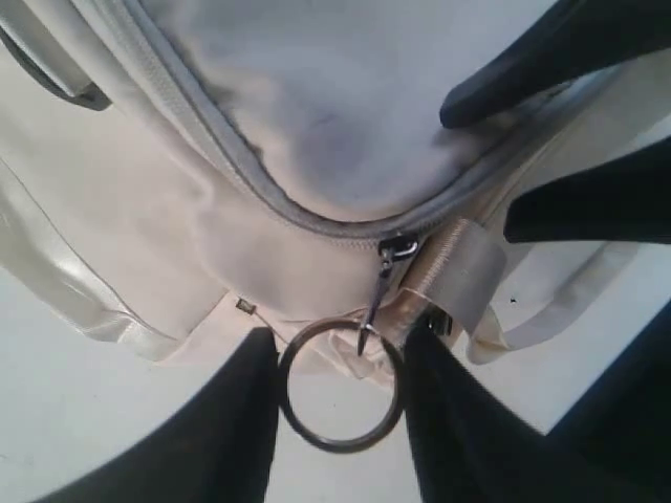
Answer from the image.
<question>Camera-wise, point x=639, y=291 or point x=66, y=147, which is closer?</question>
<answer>Point x=66, y=147</answer>
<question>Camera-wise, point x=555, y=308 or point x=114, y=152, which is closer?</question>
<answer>Point x=114, y=152</answer>
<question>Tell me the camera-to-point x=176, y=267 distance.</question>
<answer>~12.0 in</answer>
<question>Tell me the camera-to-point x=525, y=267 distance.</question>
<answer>~13.6 in</answer>
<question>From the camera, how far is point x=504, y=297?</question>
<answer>~13.5 in</answer>
